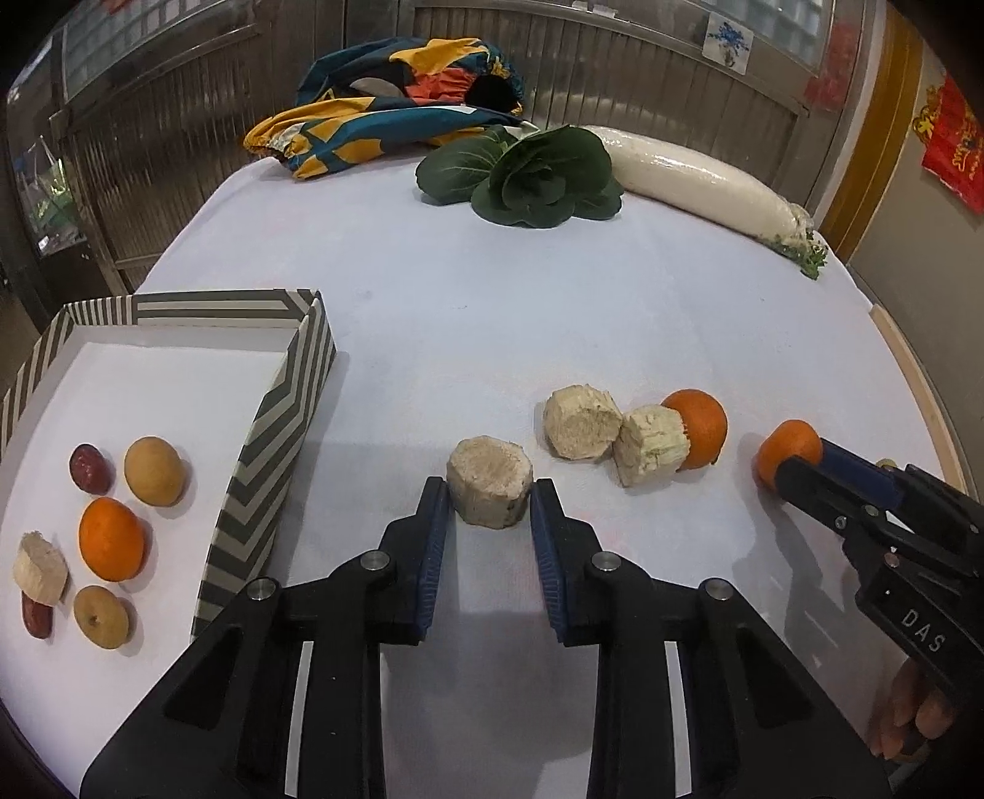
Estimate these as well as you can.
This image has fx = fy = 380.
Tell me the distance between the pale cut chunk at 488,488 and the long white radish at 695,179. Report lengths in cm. 36.3cm
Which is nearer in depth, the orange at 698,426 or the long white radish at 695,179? The orange
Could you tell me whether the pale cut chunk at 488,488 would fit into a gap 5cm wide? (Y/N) Y
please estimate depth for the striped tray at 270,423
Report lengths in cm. 10.3cm
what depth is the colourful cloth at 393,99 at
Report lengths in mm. 284mm
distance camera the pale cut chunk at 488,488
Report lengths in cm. 11.1cm
